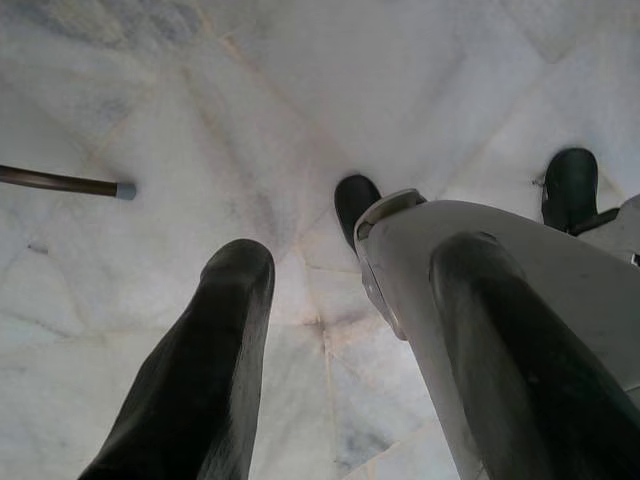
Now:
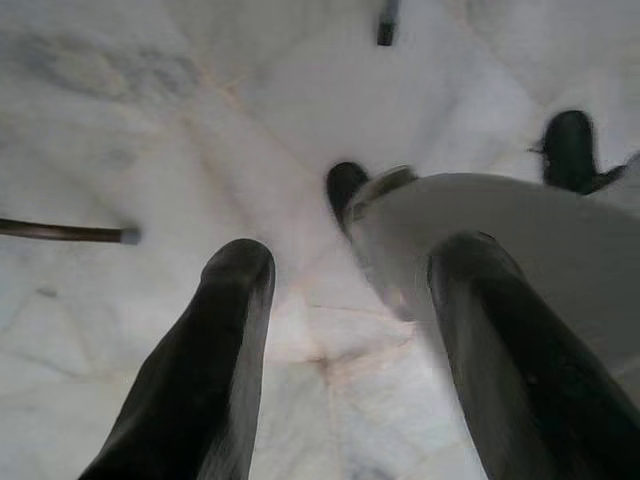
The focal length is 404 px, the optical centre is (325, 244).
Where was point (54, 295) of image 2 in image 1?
[46, 252]
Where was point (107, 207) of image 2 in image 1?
[102, 161]
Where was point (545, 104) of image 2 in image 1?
[553, 62]
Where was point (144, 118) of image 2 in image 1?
[141, 67]
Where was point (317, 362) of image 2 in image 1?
[314, 325]
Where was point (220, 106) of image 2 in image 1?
[220, 56]
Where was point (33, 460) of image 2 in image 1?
[25, 421]
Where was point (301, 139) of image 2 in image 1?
[303, 93]
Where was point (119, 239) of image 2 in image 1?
[115, 193]
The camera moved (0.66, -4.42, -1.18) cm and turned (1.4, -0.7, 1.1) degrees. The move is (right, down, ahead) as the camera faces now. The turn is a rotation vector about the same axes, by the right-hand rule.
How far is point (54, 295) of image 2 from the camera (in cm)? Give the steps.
Same point in image 1: (46, 252)
Lens distortion: small
Corrected for the turn = (46, 252) rotated by (-1.4, 0.7, -1.1) degrees = (53, 267)
Disparity in y = 267 - 295 = -28 px
Pixels from centre = 267 - 244 = 23 px
Depth = (focal length · move down - pixels from centre · move ahead) / disparity = (404 · (-4.42) - 23 · (-1.18)) / (-28) = (-1785.68 - (-27.14)) / (-28) = -1758.54 / (-28) = 62.8 cm
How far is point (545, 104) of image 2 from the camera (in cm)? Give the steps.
Same point in image 1: (553, 62)
Lens distortion: small
Corrected for the turn = (553, 62) rotated by (-1.4, 0.7, -1.1) degrees = (554, 68)
Disparity in y = 68 - 104 = -36 px
Pixels from centre = 68 - 244 = -176 px
Depth = (focal length · move down - pixels from centre · move ahead) / disparity = (404 · (-4.42) - (-176) · (-1.18)) / (-36) = (-1785.68 - 207.68) / (-36) = -1993.36 / (-36) = 55.4 cm
